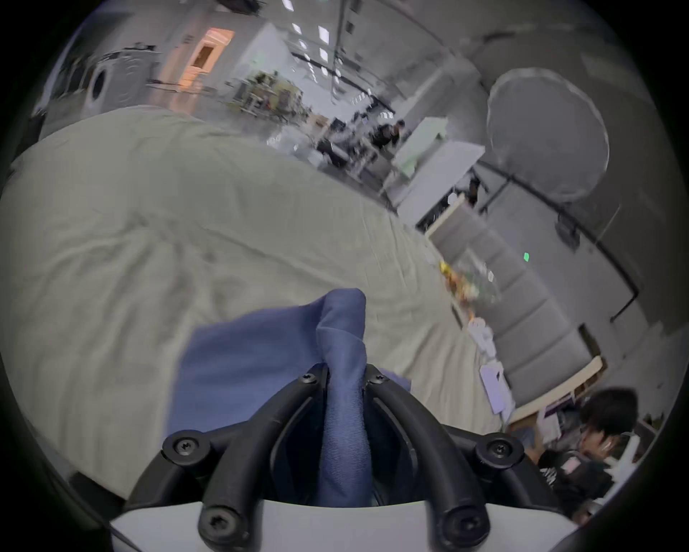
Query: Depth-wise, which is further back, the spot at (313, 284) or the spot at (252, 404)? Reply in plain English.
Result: Farther: the spot at (313, 284)
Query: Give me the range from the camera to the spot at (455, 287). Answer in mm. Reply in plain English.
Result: I'd estimate 751 mm.
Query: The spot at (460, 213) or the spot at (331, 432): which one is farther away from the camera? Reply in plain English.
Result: Probably the spot at (460, 213).
